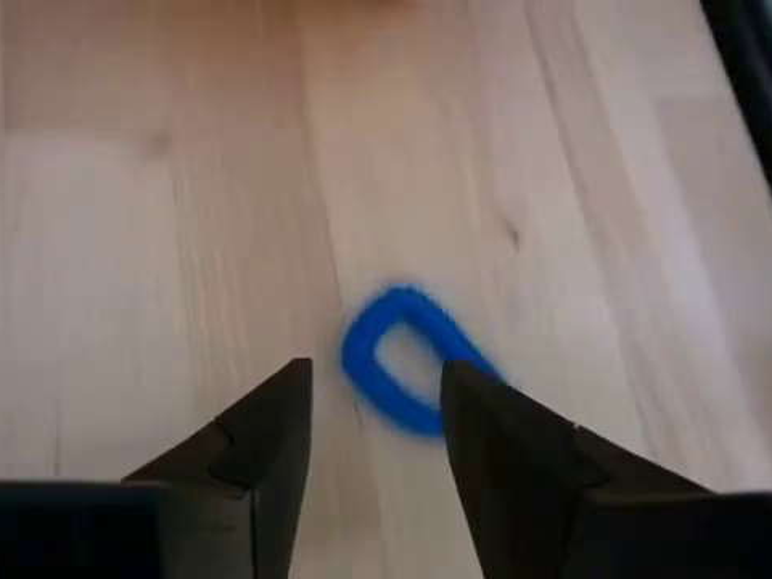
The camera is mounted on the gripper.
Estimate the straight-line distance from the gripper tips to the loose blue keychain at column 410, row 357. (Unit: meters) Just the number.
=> 0.051
